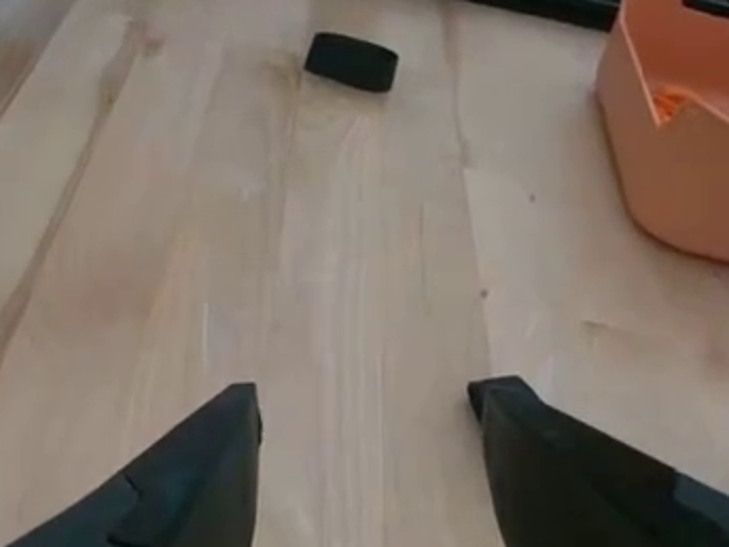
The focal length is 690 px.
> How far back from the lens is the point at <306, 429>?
9.7 inches, roughly.
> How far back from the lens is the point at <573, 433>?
3.5 inches, roughly.
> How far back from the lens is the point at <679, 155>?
13.4 inches, roughly.
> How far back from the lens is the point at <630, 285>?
13.8 inches, roughly.
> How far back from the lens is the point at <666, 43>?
18.9 inches, roughly.
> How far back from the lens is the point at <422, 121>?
15.9 inches, roughly.
